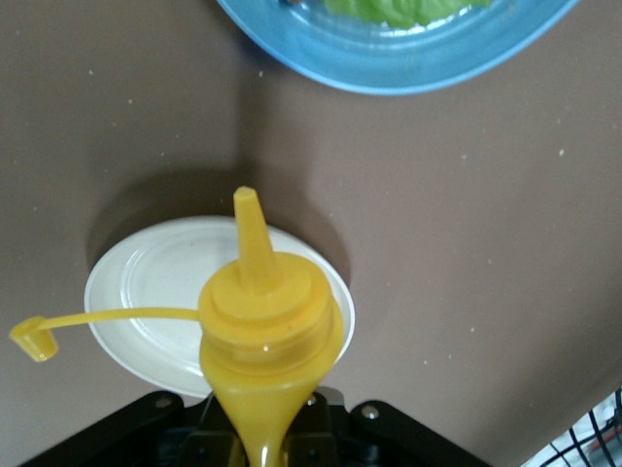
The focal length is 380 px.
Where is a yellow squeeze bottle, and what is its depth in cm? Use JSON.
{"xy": [268, 308], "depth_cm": 10.2}
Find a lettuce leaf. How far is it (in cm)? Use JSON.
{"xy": [396, 18], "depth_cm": 17.5}
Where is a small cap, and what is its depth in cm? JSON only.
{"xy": [37, 341], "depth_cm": 12.5}
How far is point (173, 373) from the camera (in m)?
0.331
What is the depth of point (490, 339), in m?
0.356
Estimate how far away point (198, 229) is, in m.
0.239
